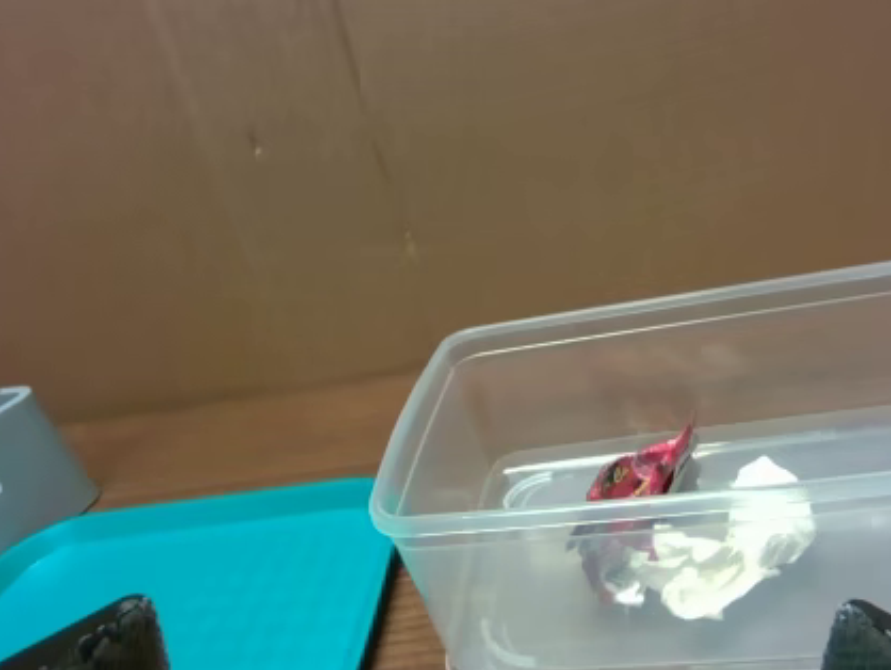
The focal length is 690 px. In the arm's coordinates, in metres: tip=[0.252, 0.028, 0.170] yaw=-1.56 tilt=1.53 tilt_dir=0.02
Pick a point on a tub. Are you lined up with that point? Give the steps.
Tub: pixel (519, 491)
Spot straight below the gripper: below the picture
Gap right in the picture ≈ -0.026 m
Gap up in the picture ≈ 0.293 m
Picture right, in the arm's axes = (cos(yaw), sin(yaw)) = (cos(-1.56), sin(-1.56)) = (0.011, -1.000)
Picture up, in the arm's axes = (-sin(yaw), cos(yaw)) = (1.000, 0.011)
Move = gap right · picture right + gap up · picture up = -0.026 · (0.011, -1.000) + 0.293 · (1.000, 0.011) = (0.293, 0.029) m
New position = tip + move = (0.252, 0.028) + (0.293, 0.029) = (0.545, 0.057) m
Length of the move = √(0.293² + 0.029²) = 0.294 m
Lined up (within 0.02 m)? 0.294 ≥ 0.02, so no
